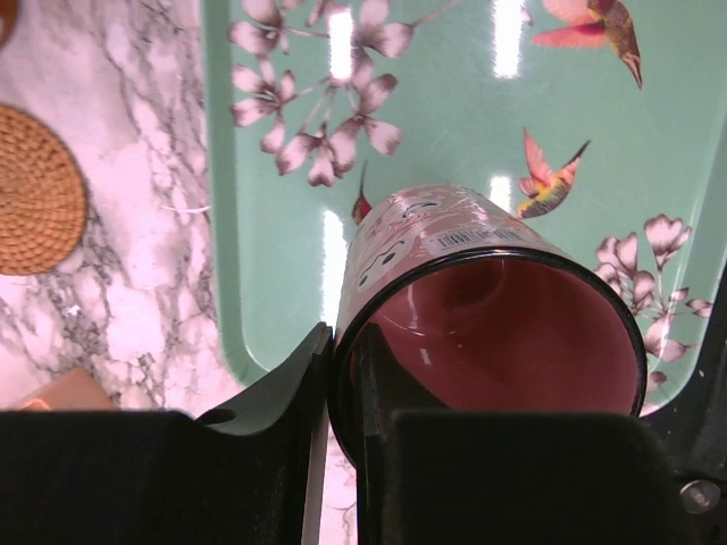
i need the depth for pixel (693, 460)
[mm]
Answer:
324
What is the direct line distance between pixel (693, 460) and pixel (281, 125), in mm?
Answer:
372
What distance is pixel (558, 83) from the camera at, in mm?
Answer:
249
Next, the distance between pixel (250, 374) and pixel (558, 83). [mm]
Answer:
261
